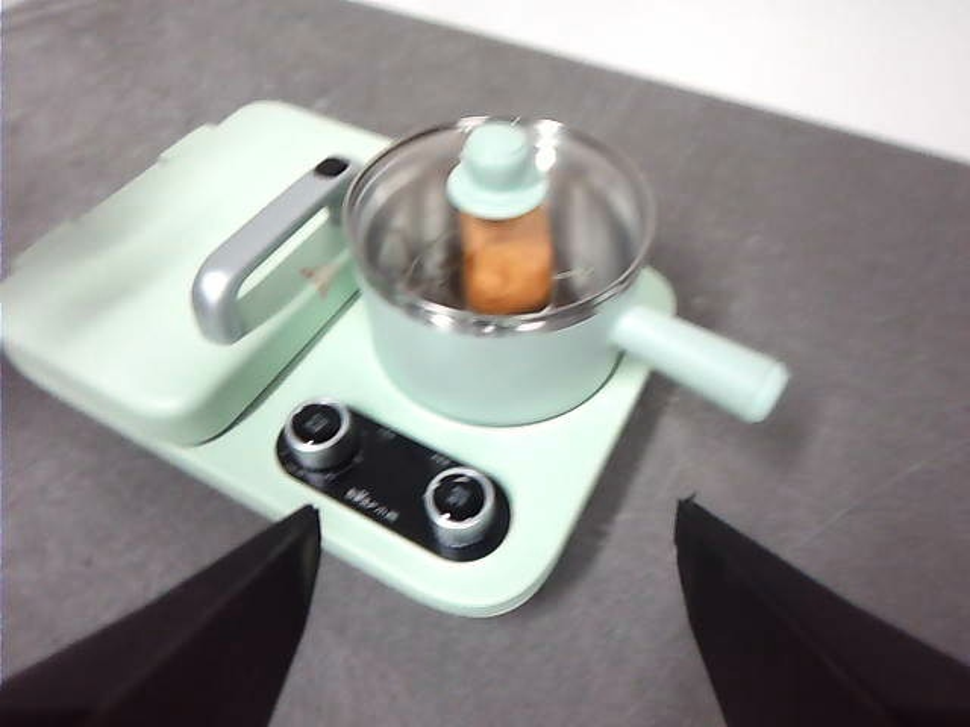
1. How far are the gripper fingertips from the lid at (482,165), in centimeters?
Roughly 23.0 cm.
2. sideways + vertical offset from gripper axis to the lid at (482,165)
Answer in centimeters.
Left 0.7 cm / up 4.2 cm.
